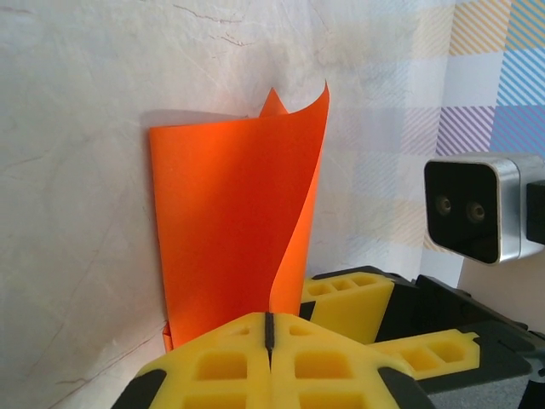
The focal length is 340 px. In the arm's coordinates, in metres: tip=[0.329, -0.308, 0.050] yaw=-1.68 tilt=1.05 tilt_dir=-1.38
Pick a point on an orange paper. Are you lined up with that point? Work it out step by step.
Orange paper: at (235, 183)
Spot straight below the gripper: (219, 315)
Offset right in the picture ≈ 0.011 m
Offset up in the picture ≈ 0.039 m
Picture right, in the arm's axes = (cos(yaw), sin(yaw)) = (cos(-1.68), sin(-1.68)) = (-0.109, -0.994)
Picture up, in the arm's axes = (-sin(yaw), cos(yaw)) = (0.994, -0.109)
Move = offset right × picture right + offset up × picture up = 0.011 × (-0.109, -0.994) + 0.039 × (0.994, -0.109) = (0.038, -0.015) m
Target = tip + move = (0.329, -0.308) + (0.038, -0.015) = (0.367, -0.323) m
Length of the move = √(0.038² + (-0.015)²) = 0.041 m
Lined up (within 0.02 m)? 0.041 ≥ 0.02, so no
